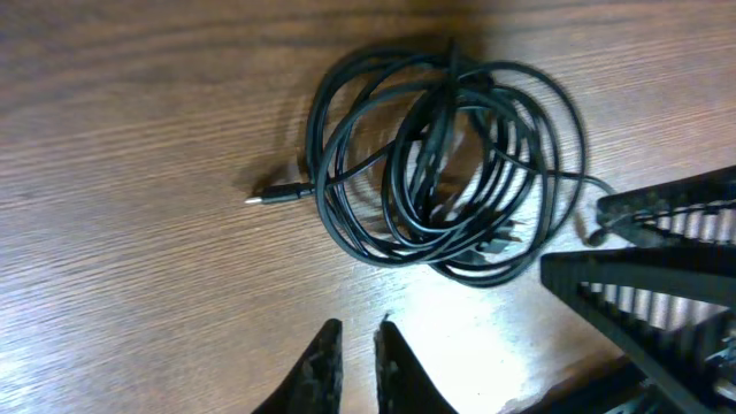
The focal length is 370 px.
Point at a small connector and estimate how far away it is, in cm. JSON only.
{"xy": [284, 193], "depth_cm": 16.2}
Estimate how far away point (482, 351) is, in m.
0.270
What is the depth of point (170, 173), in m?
0.146
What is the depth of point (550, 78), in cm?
19.4
